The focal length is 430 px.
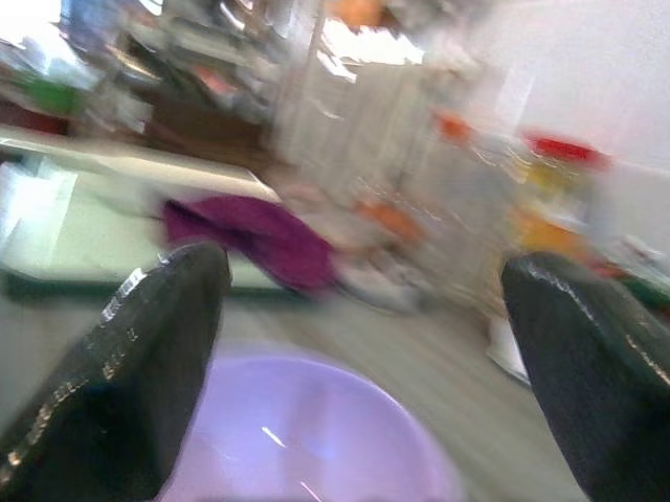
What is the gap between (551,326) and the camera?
0.078m

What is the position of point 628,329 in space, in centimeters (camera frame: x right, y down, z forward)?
(4.5, 1.3, 6.3)

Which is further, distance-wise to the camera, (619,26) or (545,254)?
(619,26)

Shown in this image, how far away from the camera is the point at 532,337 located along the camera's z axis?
0.277 feet

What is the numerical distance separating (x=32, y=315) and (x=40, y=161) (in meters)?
0.281

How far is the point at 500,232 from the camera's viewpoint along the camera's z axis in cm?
59.7

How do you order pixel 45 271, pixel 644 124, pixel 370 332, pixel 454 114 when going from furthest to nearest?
pixel 454 114 → pixel 644 124 → pixel 370 332 → pixel 45 271

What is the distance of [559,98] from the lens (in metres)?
0.668

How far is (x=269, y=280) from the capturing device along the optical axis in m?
0.450

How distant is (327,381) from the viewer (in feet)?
0.796

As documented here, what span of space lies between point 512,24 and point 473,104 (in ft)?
0.485

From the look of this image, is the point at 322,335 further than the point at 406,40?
No

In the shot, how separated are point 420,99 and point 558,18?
0.944 ft

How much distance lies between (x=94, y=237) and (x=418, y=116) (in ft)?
2.216

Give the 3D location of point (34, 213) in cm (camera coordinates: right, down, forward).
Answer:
(-33.4, -3.5, 47.2)

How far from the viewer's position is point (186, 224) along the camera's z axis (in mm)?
441

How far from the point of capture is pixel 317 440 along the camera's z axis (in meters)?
0.234

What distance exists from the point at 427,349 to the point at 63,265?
0.361m

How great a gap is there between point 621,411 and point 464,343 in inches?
17.25

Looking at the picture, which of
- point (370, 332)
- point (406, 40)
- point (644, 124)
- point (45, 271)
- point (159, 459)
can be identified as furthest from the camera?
point (406, 40)

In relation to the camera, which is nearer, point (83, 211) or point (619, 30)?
point (83, 211)

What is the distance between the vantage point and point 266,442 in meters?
0.228

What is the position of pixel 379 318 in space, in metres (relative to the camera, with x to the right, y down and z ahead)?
(0.056, 0.085, 0.485)
